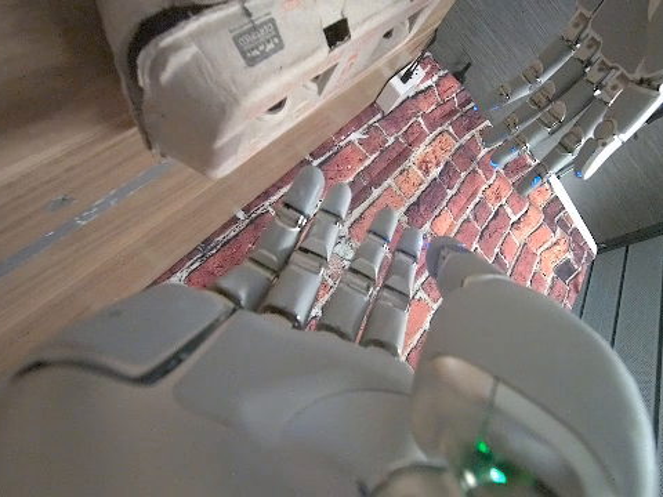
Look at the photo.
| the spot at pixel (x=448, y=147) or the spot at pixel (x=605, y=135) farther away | The spot at pixel (x=448, y=147) |
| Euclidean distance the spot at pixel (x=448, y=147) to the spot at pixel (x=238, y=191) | 0.65 metres |
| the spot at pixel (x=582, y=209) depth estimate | 1.87 metres |
